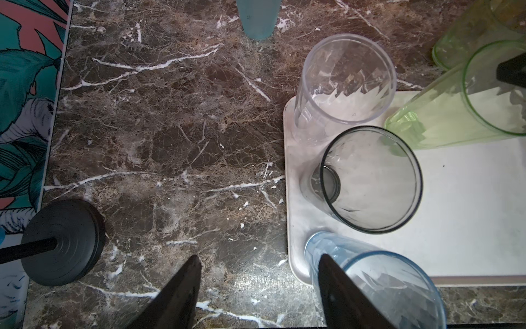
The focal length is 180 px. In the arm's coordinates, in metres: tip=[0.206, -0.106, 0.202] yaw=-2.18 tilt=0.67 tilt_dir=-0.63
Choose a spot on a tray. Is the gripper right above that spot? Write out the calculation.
Tray: pixel (463, 237)
Going straight down, the gripper lands at: (256, 221)
Offset right in the image ≈ 0.304 m
Offset up in the image ≈ -0.020 m
Image right, in the arm's axes = (cos(yaw), sin(yaw)) = (cos(-2.18), sin(-2.18)) = (-0.572, -0.820)
Image up, in the arm's axes = (-sin(yaw), cos(yaw)) = (0.820, -0.572)
Move = offset right * image right + offset up * image up = 0.304 * (-0.572, -0.820) + (-0.020) * (0.820, -0.572) = (-0.190, -0.238) m
Goal = tip + move = (0.206, -0.106) + (-0.190, -0.238) = (0.016, -0.344) m
Length of the move = sqrt((-0.190)^2 + (-0.238)^2) = 0.305 m
Lined up (within 0.02 m)? 0.305 >= 0.02, so no
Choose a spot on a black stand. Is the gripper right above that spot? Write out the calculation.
Black stand: pixel (59, 251)
Going straight down, the gripper lands at: (256, 221)
Offset right in the image ≈ -0.278 m
Offset up in the image ≈ -0.037 m
Image right, in the arm's axes = (cos(yaw), sin(yaw)) = (cos(-2.18), sin(-2.18)) = (-0.572, -0.820)
Image up, in the arm's axes = (-sin(yaw), cos(yaw)) = (0.820, -0.572)
Move = offset right * image right + offset up * image up = -0.278 * (-0.572, -0.820) + (-0.037) * (0.820, -0.572) = (0.129, 0.249) m
Goal = tip + move = (0.206, -0.106) + (0.129, 0.249) = (0.335, 0.143) m
Length of the move = sqrt(0.129^2 + 0.249^2) = 0.280 m
Lined up (within 0.02 m)? 0.280 >= 0.02, so no
